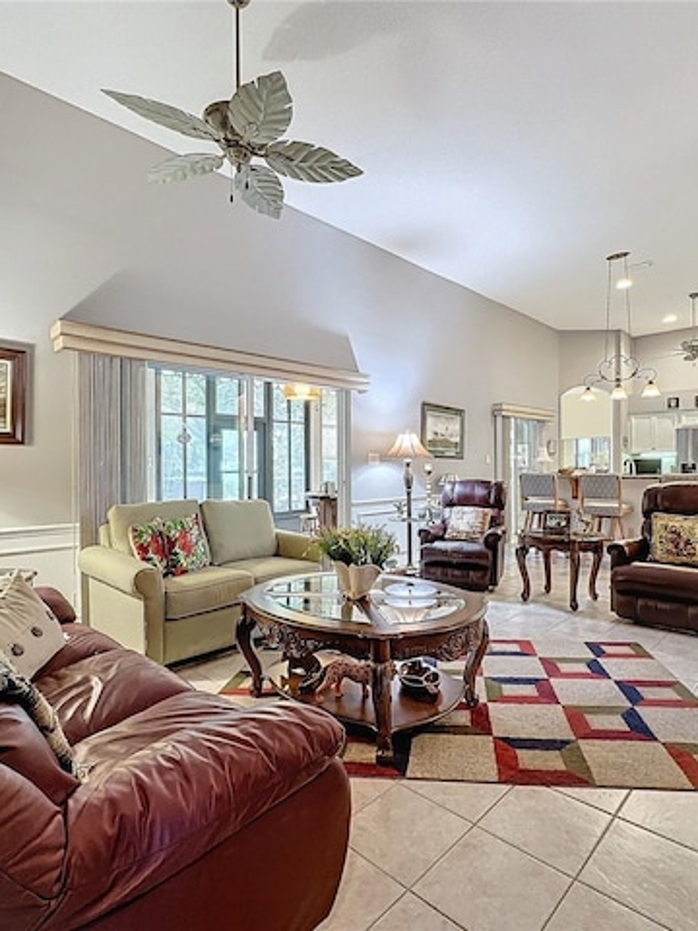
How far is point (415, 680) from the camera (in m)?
2.71
